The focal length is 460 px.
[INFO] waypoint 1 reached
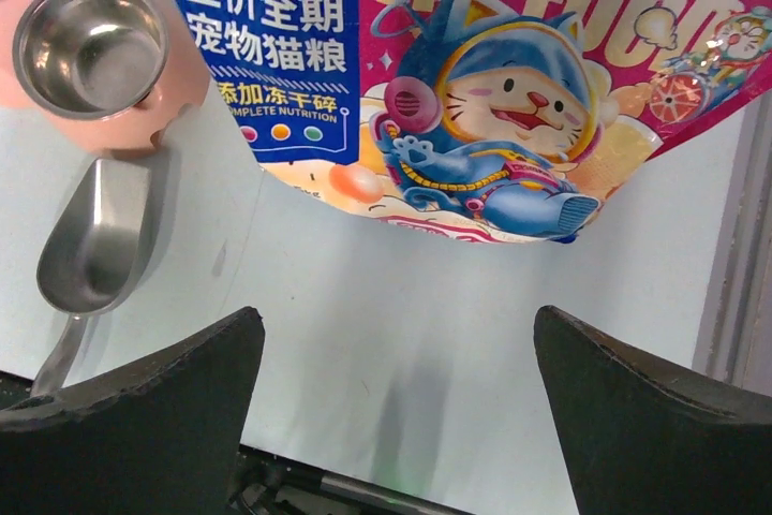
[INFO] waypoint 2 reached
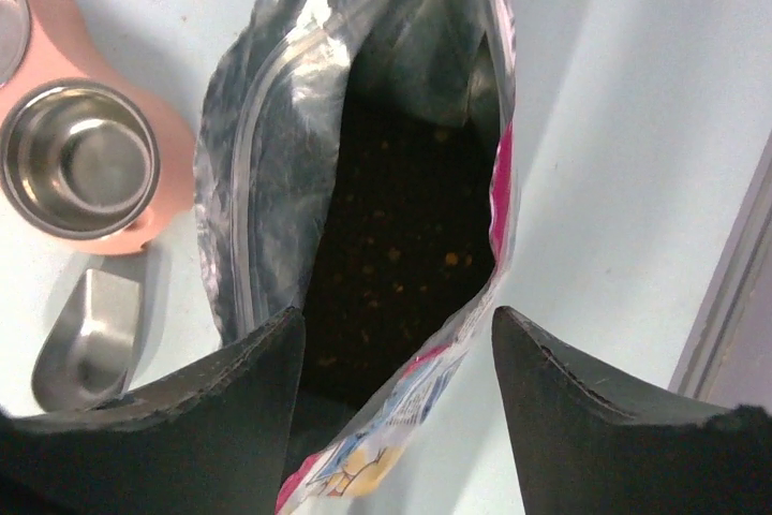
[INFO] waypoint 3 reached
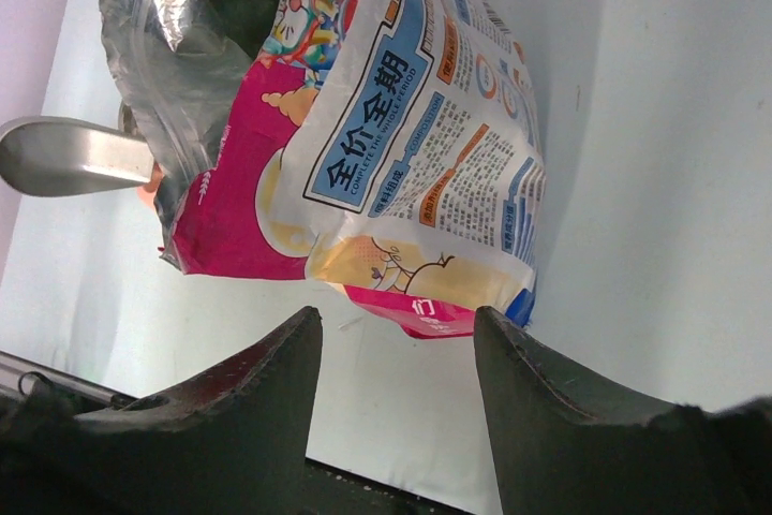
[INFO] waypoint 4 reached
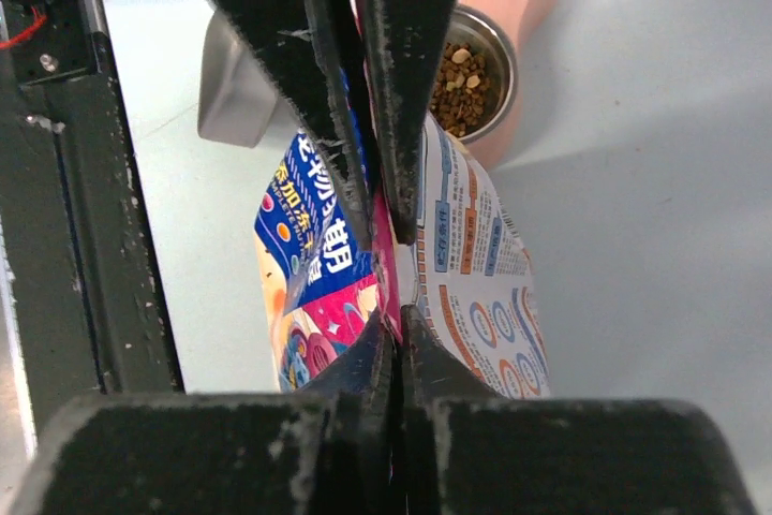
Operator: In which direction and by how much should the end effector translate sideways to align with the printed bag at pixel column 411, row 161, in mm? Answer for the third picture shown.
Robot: 8 to the right
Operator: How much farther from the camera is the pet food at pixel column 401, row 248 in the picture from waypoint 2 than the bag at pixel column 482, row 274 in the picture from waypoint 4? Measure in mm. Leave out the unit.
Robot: 84
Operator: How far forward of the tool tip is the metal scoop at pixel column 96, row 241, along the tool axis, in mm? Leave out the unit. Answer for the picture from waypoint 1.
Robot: 199
